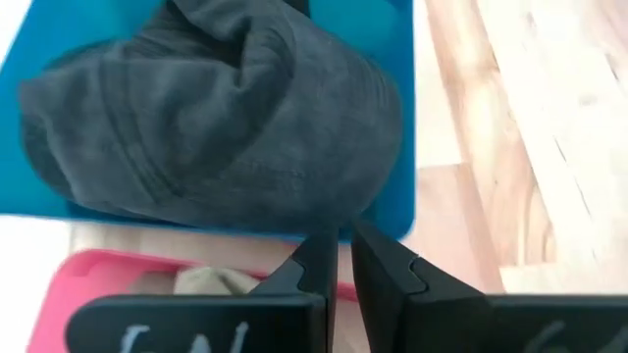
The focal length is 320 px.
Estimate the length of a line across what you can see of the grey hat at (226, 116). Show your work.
Physical size ≈ 18.8 cm
Edges: (22, 116), (401, 116)
Size in pixels = 401 − 22 = 379 px
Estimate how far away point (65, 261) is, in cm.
22.3
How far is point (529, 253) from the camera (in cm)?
22.3
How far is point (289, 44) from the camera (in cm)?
16.4
